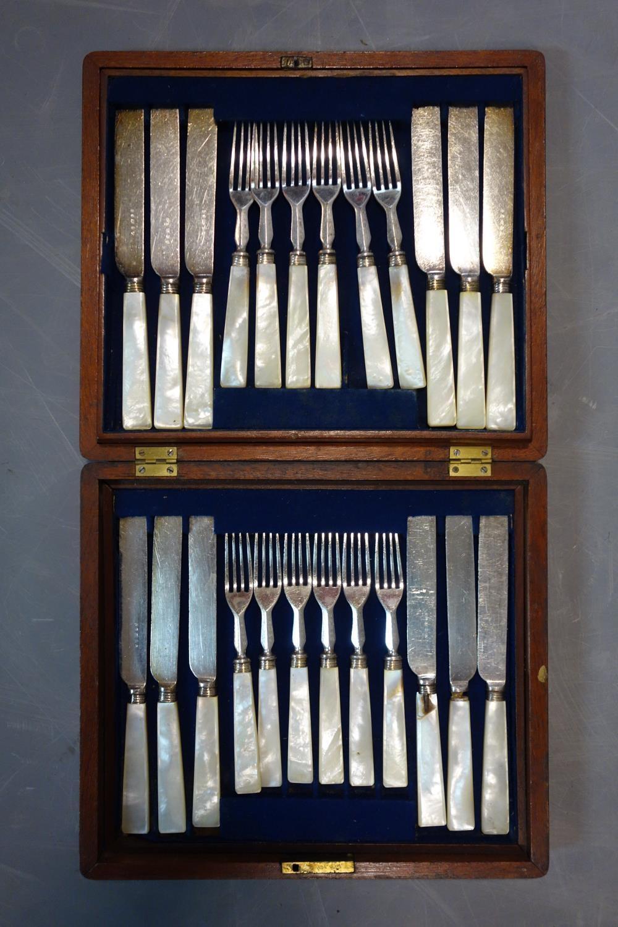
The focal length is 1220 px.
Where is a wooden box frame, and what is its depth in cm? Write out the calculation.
Pixel: (313, 468)
Edges: (302, 874), (308, 57)
Apparent size = √((308 − 302)² + (874 − 57)²) = 817 px
Physical size ≈ 53.6 cm
Distance = focal length × physical size / apparent size = 1220 × 53.6 / 817 = 80.0 cm
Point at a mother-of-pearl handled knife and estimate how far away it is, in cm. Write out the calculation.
Pixel: (131, 268)
Edges: (128, 109), (136, 426)
Apparent size = √((136 − 128)² + (426 − 109)²) = 317 px
Physical size ≈ 21.1 cm
Distance = focal length × physical size / apparent size = 1220 × 21.1 / 317 = 81.2 cm
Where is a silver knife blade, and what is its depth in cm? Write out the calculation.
Pixel: (165, 599)
Edges: (163, 684), (169, 517)
Apparent size = √((169 − 163)² + (684 − 517)²) = 167 px
Physical size ≈ 11.1 cm
Distance = focal length × physical size / apparent size = 1220 × 11.1 / 167 = 81.1 cm
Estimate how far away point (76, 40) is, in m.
0.845
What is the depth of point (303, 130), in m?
0.828
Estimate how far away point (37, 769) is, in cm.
84.7
